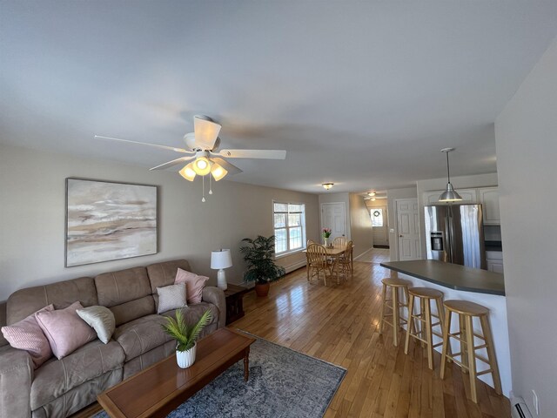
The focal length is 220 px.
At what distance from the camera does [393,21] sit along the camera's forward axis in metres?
0.86

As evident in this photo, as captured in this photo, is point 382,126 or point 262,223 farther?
point 262,223

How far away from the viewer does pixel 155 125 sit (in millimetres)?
1771

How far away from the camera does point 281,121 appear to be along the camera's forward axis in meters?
1.72

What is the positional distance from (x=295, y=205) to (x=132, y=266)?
14.8 feet

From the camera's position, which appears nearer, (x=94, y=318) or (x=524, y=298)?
(x=524, y=298)

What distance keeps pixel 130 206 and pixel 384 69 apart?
3171mm

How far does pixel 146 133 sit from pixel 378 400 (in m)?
3.01

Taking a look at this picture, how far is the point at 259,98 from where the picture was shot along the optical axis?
4.60 ft

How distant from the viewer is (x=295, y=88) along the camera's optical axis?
4.26 ft

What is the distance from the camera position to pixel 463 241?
3988mm

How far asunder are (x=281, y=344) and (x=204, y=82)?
277 cm

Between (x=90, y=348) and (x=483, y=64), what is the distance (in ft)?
11.1

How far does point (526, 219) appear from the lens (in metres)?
1.34

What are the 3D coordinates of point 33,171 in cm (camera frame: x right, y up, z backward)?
(-256, 40, -226)

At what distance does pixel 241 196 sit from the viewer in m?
4.68

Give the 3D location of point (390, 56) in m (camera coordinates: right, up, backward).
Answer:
(0.55, 0.74, -1.06)

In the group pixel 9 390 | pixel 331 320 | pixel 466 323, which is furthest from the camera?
pixel 331 320

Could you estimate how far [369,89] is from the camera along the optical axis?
1.33 m

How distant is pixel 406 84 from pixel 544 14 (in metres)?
0.52

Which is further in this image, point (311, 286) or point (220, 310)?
point (311, 286)

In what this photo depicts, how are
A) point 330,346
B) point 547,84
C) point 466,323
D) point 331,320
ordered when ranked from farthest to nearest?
point 331,320, point 330,346, point 466,323, point 547,84

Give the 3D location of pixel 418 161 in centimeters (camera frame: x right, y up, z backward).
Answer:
(203, 69, -315)
